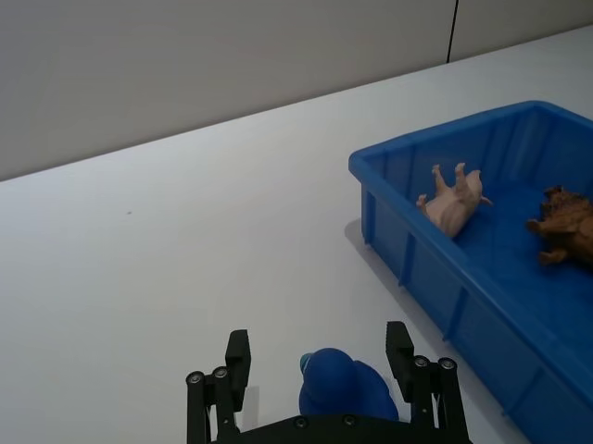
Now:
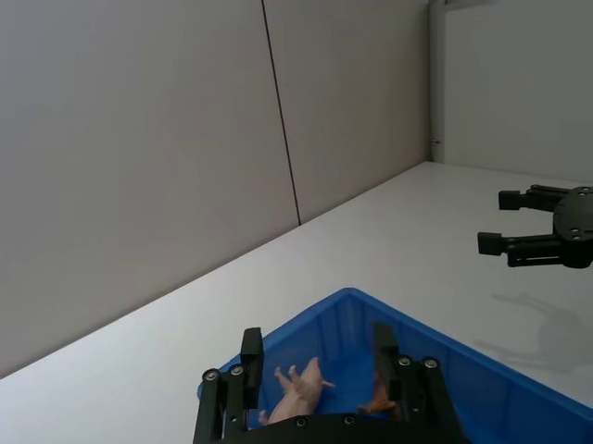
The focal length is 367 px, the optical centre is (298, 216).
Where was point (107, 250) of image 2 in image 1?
[243, 35]
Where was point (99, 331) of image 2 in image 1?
[224, 125]
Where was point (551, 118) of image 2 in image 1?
out of view
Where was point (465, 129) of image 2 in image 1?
out of view
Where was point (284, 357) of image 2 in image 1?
[445, 156]
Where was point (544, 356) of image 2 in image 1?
out of view
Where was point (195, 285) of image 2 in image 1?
[323, 102]
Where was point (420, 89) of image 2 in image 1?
out of view
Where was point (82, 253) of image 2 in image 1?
[218, 32]
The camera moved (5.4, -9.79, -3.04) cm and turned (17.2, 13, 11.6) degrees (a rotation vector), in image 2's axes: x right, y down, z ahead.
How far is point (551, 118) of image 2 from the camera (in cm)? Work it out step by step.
In image 1: out of view, so can't triangulate
Depth ~ 68.1 cm
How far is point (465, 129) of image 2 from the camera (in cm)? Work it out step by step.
In image 1: out of view, so can't triangulate
Depth ~ 80.5 cm
